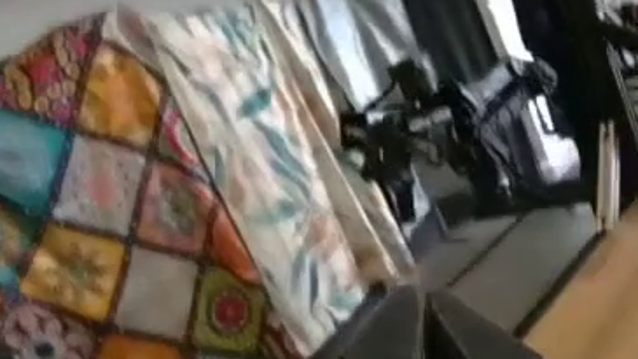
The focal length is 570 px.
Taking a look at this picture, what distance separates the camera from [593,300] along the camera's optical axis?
51.5 centimetres

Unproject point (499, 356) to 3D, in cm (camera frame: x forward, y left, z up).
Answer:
(7.2, -2.4, -2.3)

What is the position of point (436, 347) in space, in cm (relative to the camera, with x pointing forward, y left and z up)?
(8.2, -1.8, -2.5)

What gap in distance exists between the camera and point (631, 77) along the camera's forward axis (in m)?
0.709

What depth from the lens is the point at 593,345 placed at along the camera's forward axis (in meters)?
0.447

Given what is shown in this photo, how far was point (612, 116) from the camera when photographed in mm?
720

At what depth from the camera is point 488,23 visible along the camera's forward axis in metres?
3.884

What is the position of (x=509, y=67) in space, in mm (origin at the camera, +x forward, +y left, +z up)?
(929, -318, 186)

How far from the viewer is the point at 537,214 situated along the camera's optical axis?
0.847 metres

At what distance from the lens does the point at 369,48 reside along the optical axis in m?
3.989

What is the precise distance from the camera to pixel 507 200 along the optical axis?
0.912 metres

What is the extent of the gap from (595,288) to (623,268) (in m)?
0.043

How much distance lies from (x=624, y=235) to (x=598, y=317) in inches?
7.34

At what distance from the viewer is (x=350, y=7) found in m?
3.965
